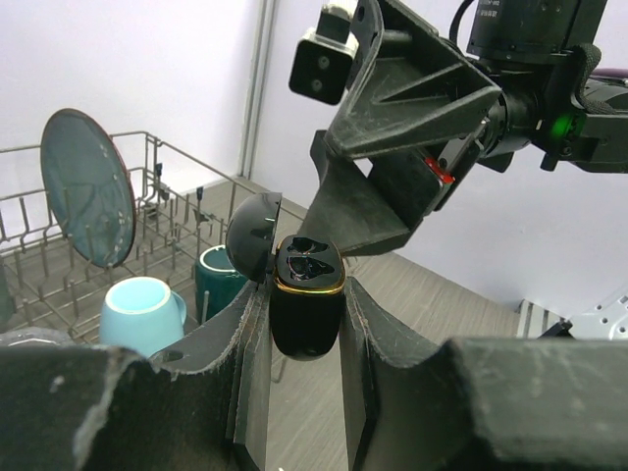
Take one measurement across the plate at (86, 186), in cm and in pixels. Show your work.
Physical size ≈ 20.4 cm
Opposite edges: (52, 117), (123, 260)
Size in the image = √((123 − 52)² + (260 − 117)²) = 160 px
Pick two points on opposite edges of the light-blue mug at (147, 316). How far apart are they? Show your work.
Physical size ≈ 7.7 cm
Opposite edges: (103, 303), (183, 327)
Size in the image = √((183 − 103)² + (327 − 303)²) = 84 px
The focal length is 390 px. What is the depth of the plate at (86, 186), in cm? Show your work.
Distance from the camera = focal length × physical size ÷ size in the image = 390 × 20.4 ÷ 160 = 49.7 cm
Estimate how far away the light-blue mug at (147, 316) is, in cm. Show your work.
Distance from the camera = focal length × physical size ÷ size in the image = 390 × 7.7 ÷ 84 = 35.8 cm
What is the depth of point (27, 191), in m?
0.547
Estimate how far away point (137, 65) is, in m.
0.650
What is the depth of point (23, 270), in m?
0.526
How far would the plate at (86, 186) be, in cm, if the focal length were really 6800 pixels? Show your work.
Distance from the camera = focal length × physical size ÷ size in the image = 6800 × 20.4 ÷ 160 = 867.0 cm
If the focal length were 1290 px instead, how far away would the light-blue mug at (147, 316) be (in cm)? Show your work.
Distance from the camera = focal length × physical size ÷ size in the image = 1290 × 7.7 ÷ 84 = 118.2 cm
